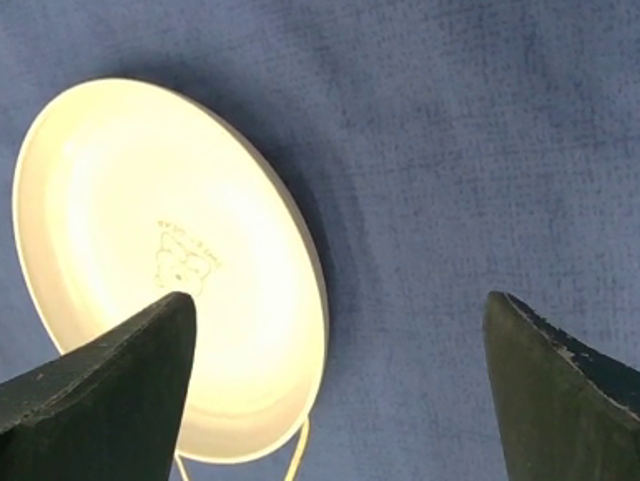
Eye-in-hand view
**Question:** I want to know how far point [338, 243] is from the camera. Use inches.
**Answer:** Roughly 11.3 in

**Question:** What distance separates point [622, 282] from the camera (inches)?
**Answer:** Roughly 9.0 in

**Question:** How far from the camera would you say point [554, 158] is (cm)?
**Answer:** Roughly 22.4 cm

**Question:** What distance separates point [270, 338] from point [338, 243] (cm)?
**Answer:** Roughly 6.8 cm

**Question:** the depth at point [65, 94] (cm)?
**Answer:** Roughly 30.7 cm

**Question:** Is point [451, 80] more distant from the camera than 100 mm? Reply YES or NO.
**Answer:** YES

